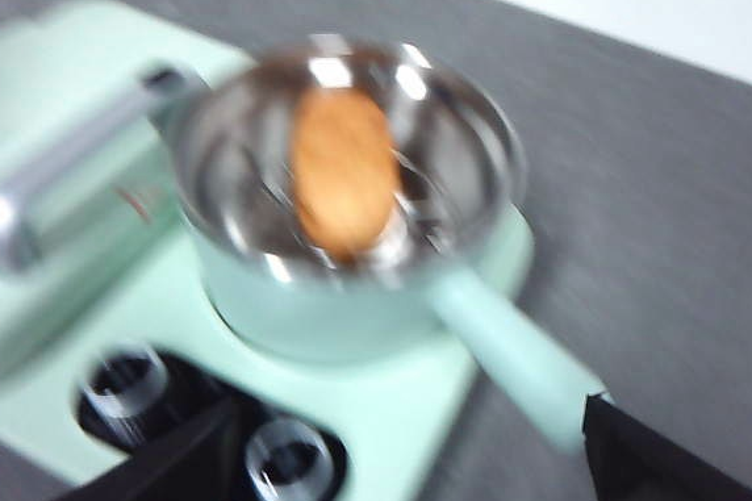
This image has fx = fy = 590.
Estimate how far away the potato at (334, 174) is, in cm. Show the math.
Actual span ≈ 4.9 cm
Edges: (292, 178), (398, 169)
Span in pixels = √((398 − 292)² + (178 − 169)²) = 106 px
Distance from the camera = focal length × actual span / span in pixels = 590 × 4.9 / 106 = 27.3 cm
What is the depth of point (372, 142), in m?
0.273
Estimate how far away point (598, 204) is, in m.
0.459
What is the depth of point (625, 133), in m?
0.512
